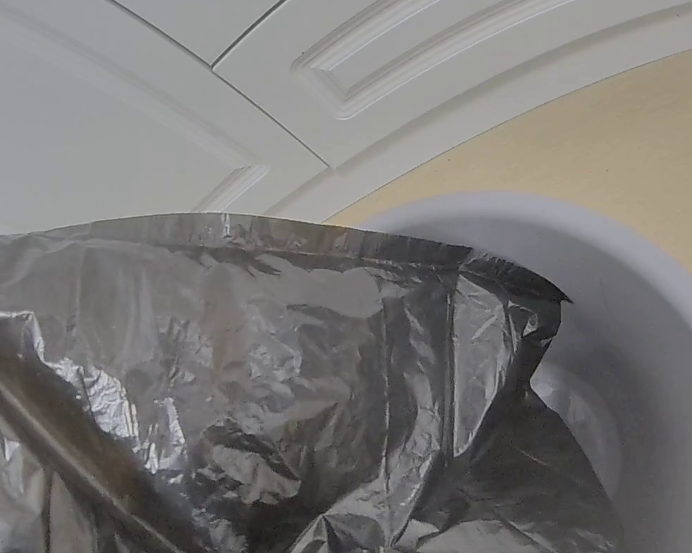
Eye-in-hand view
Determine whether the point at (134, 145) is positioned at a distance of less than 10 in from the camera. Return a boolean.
false
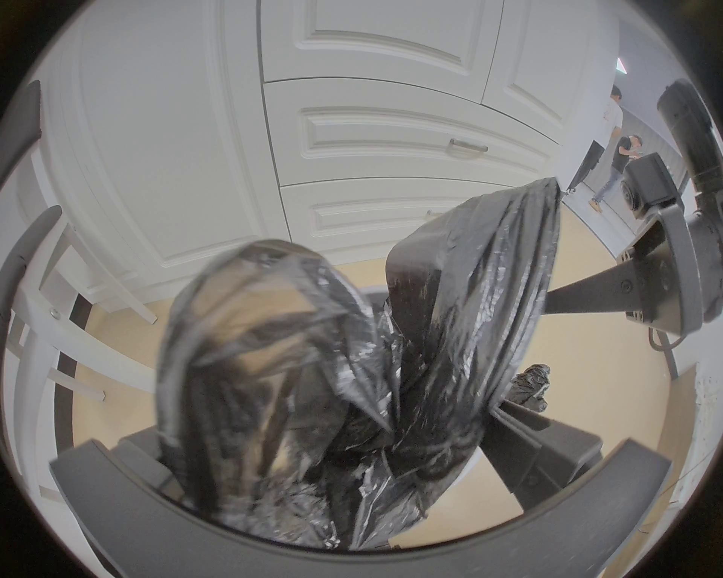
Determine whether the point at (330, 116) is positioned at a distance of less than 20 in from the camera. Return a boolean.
true
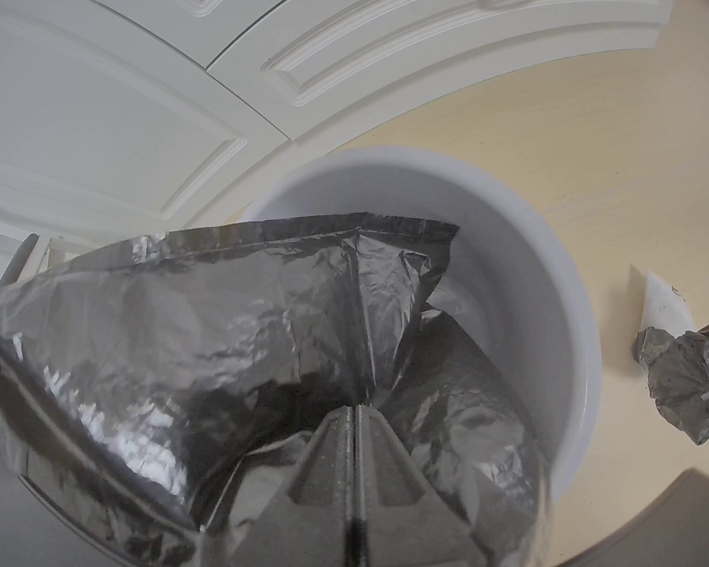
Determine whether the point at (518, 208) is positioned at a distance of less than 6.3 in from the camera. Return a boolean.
true
